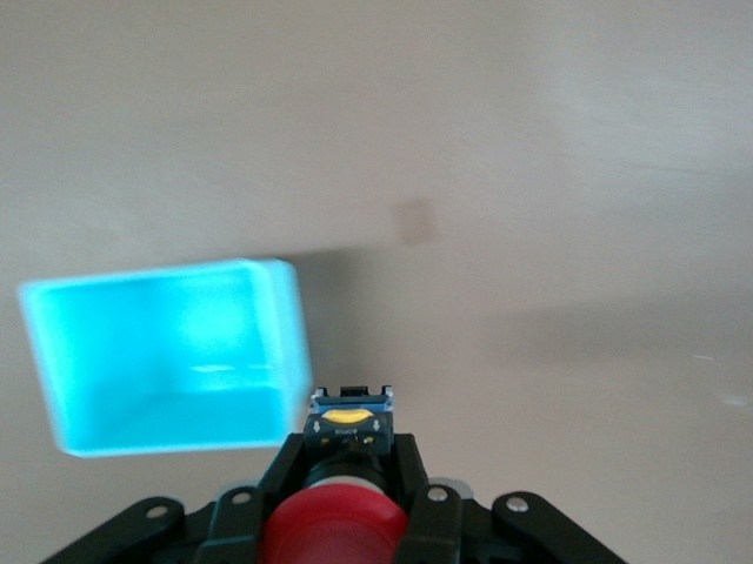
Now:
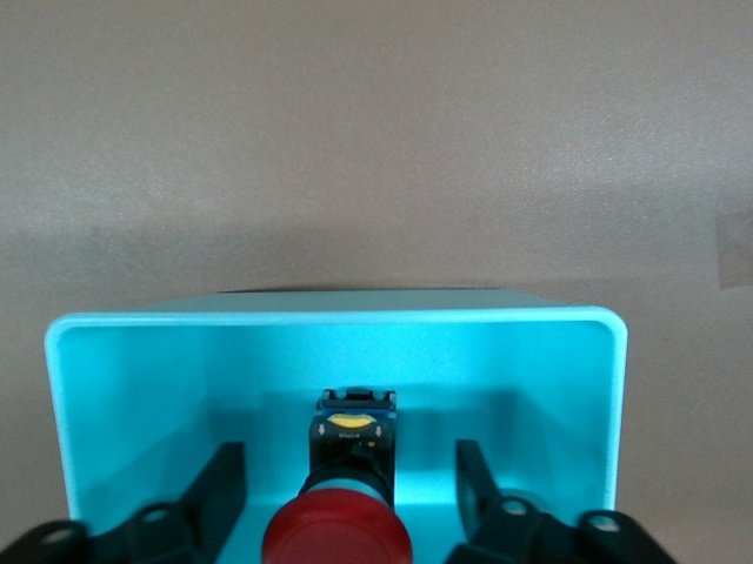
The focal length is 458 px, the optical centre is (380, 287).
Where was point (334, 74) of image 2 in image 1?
[169, 150]
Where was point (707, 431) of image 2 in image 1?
[408, 332]
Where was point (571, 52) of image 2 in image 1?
[290, 123]
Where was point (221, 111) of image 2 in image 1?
[115, 175]
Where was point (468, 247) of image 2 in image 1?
[253, 236]
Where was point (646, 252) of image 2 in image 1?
[352, 229]
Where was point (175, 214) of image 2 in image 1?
[99, 233]
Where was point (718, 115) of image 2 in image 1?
[376, 148]
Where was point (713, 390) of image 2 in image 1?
[406, 307]
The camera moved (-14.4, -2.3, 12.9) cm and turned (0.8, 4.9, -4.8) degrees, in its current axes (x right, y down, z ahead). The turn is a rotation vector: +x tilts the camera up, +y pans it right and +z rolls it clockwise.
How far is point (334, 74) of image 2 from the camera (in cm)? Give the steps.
In image 1: (169, 150)
Lens distortion: small
Without the rotation = (169, 150) rotated by (-0.8, -4.9, 4.8) degrees = (133, 132)
Parallax in x = 133 − 334 = -201 px
Pixels from centre = 133 − 380 = -247 px
Depth = (focal length × move right − pixels from centre × move ahead) ÷ parallax = (458 × (-14.4) − (-247) × 12.9) ÷ (-201) = (-6595.2 − (-3186.3)) ÷ (-201) = -3408.9 ÷ (-201) = 17.0 cm
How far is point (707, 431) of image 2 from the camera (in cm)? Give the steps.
In image 1: (408, 332)
Lens distortion: small
Without the rotation = (408, 332) rotated by (-0.8, -4.9, 4.8) degrees = (365, 339)
Parallax in x = 365 − 707 = -342 px
Pixels from centre = 365 − 380 = -15 px
Depth = (focal length × move right − pixels from centre × move ahead) ÷ parallax = (458 × (-14.4) − (-15) × 12.9) ÷ (-342) = (-6595.2 − (-193.5)) ÷ (-342) = -6401.7 ÷ (-342) = 18.7 cm
